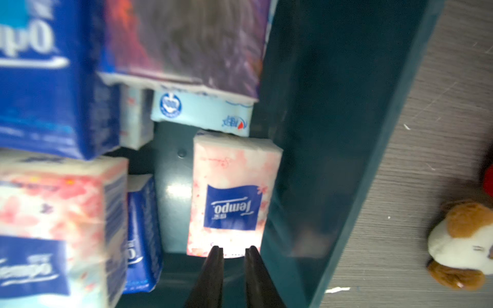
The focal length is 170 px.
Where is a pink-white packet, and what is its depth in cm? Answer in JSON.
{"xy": [232, 191], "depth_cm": 9.3}
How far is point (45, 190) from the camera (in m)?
0.063
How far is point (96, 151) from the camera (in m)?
0.065
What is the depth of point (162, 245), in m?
0.142
